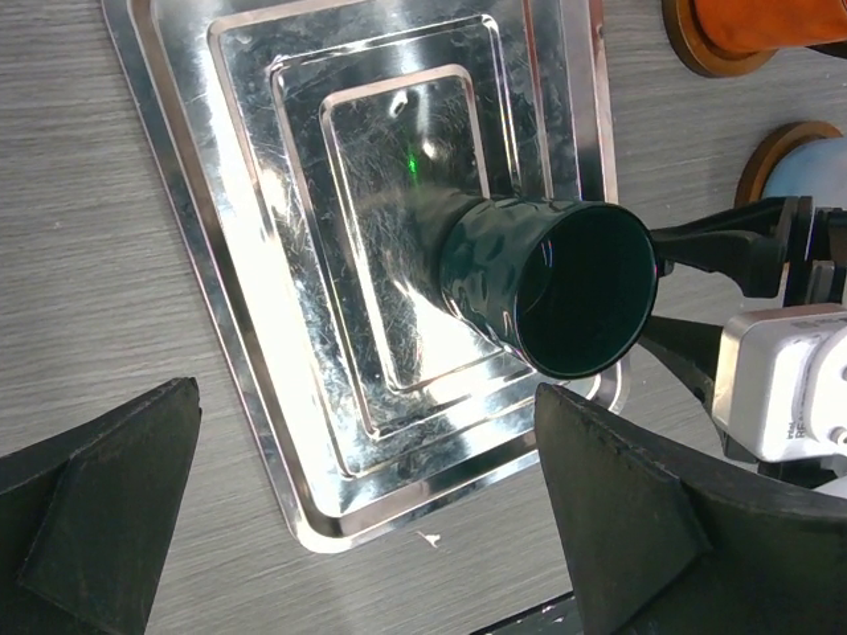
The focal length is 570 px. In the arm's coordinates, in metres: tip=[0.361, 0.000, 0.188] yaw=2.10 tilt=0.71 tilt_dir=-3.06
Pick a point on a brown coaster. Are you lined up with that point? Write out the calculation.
Brown coaster: pixel (801, 132)
Spot straight below the gripper: (256, 282)
Gap right in the image ≈ 0.389 m
Gap up in the image ≈ 0.088 m
Image right, in the arm's axes = (cos(yaw), sin(yaw)) = (cos(2.10), sin(2.10)) = (-0.505, 0.863)
Image up, in the arm's axes = (-sin(yaw), cos(yaw)) = (-0.863, -0.505)
Move = gap right × image right + gap up × image up = 0.389 × (-0.505, 0.863) + 0.088 × (-0.863, -0.505) = (-0.272, 0.291) m
Target = tip + move = (0.361, 0.000) + (-0.272, 0.291) = (0.089, 0.291) m
Distance to move = √((-0.272)² + 0.291²) = 0.398 m
Lined up (within 0.02 m)? 0.398 ≥ 0.02, so no
